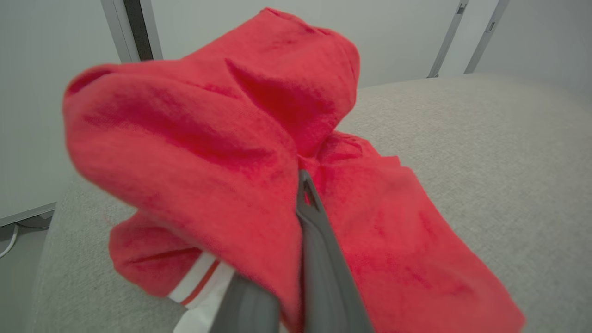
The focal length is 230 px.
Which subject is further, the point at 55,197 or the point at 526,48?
the point at 526,48

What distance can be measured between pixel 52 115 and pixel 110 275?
1.508 feet

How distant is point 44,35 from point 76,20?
5.4 cm

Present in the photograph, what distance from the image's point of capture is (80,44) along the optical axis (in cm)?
37.1

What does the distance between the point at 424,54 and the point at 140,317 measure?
43.88 inches

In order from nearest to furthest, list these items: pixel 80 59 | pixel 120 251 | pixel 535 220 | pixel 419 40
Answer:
pixel 120 251
pixel 535 220
pixel 80 59
pixel 419 40

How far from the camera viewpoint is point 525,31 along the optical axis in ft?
1.99

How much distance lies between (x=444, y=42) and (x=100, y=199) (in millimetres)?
1156

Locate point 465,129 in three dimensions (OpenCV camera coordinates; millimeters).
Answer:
(223, -47, 287)

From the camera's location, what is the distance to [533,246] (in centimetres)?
15.6

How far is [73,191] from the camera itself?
0.21 m

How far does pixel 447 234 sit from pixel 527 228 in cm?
8.4

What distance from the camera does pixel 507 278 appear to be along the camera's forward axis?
0.451ft

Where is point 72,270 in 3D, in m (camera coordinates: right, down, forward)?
(-0.148, 0.070, 0.145)

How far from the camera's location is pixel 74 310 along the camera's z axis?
126mm

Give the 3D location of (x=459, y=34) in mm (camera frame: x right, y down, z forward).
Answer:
(610, -482, 798)

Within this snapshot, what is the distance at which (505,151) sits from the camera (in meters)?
0.25

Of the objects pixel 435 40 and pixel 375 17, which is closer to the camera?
pixel 375 17

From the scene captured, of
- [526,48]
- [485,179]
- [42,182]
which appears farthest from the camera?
[526,48]

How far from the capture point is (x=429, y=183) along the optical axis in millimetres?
200

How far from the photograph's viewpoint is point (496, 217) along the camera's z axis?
0.574ft

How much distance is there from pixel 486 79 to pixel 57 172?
947 mm
